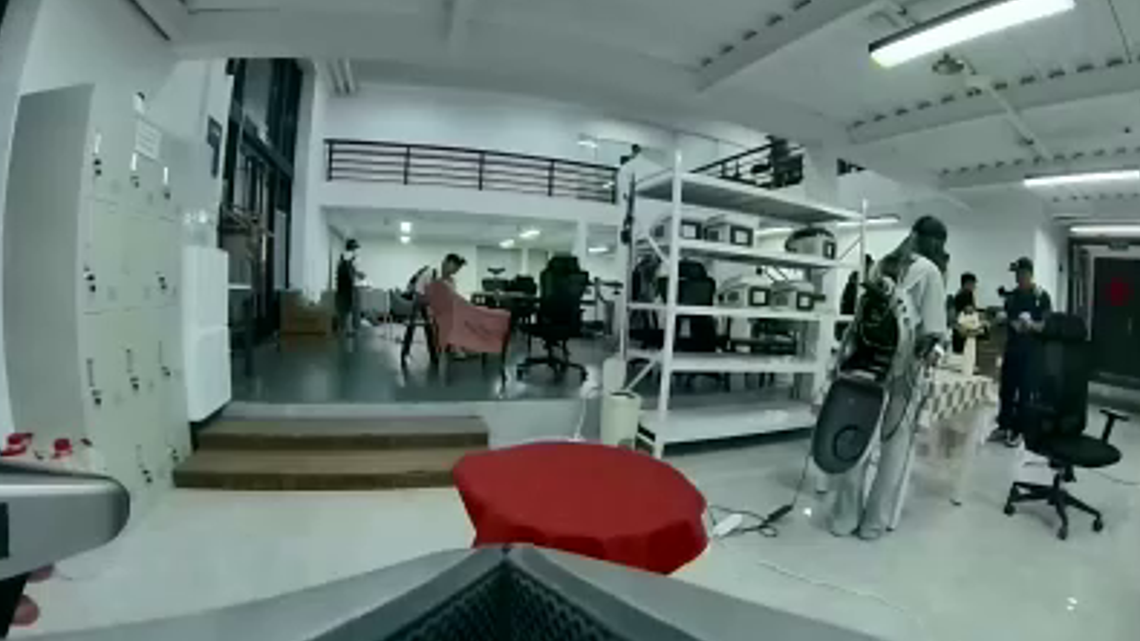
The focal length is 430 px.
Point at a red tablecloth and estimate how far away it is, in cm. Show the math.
Pixel: (581, 503)
Edges: (455, 479), (708, 521)
Apparent size = sqrt((708 - 455)**2 + (521 - 479)**2) = 256 px
Physical size ~ 50.5 cm
Distance = focal length * physical size / apparent size = 430 * 50.5 / 256 = 84.8 cm
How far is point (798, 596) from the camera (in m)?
1.297
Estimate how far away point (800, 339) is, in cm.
356.8
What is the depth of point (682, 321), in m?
3.484
